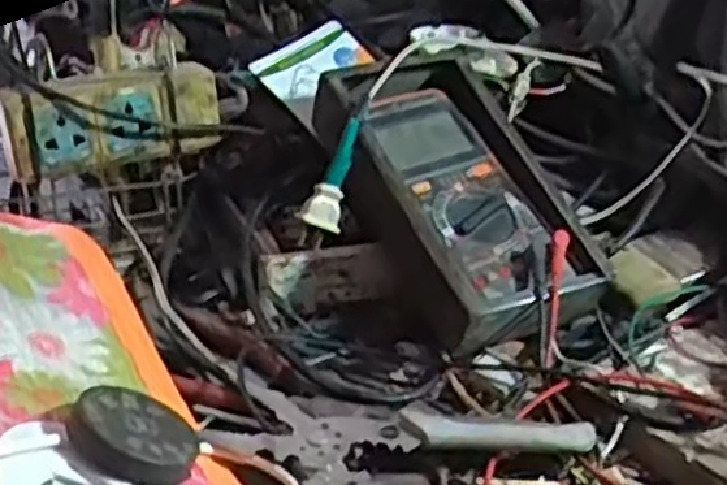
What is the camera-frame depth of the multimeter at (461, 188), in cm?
62.2
